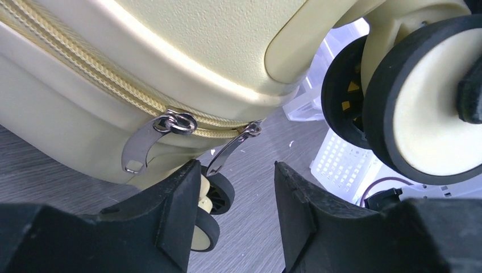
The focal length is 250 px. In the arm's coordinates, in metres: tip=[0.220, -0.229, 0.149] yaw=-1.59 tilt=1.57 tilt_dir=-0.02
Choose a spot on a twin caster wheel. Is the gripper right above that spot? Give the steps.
Twin caster wheel: at (414, 119)
Going straight down, the gripper lands at: (236, 167)
Offset right in the picture ≈ -0.013 m (as if seen from straight overhead; perspective puts the point's pixel right of the landing spot)
Offset up in the picture ≈ -0.031 m (as if seen from straight overhead; perspective puts the point's pixel above the landing spot)
Picture right, in the arm's axes = (cos(yaw), sin(yaw)) = (cos(-1.59), sin(-1.59)) = (-0.019, -1.000)
Picture up, in the arm's axes = (-sin(yaw), cos(yaw)) = (1.000, -0.019)
Move = offset right × picture right + offset up × picture up = -0.013 × (-0.019, -1.000) + (-0.031) × (1.000, -0.019) = (-0.031, 0.014) m
New position = tip + move = (0.220, -0.229) + (-0.031, 0.014) = (0.189, -0.215) m
Length of the move = √((-0.031)² + 0.014²) = 0.034 m
Lined up (within 0.02 m)? 0.034 ≥ 0.02, so no
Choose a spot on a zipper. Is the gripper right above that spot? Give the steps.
Zipper: at (50, 38)
Going straight down, the gripper lands at: (236, 167)
Offset right in the picture ≈ -0.104 m
Offset up in the picture ≈ -0.004 m
Picture right, in the arm's axes = (cos(yaw), sin(yaw)) = (cos(-1.59), sin(-1.59)) = (-0.019, -1.000)
Picture up, in the arm's axes = (-sin(yaw), cos(yaw)) = (1.000, -0.019)
Move = offset right × picture right + offset up × picture up = -0.104 × (-0.019, -1.000) + (-0.004) × (1.000, -0.019) = (-0.002, 0.104) m
New position = tip + move = (0.220, -0.229) + (-0.002, 0.104) = (0.218, -0.125) m
Length of the move = √((-0.002)² + 0.104²) = 0.104 m
Lined up (within 0.02 m)? 0.104 ≥ 0.02, so no
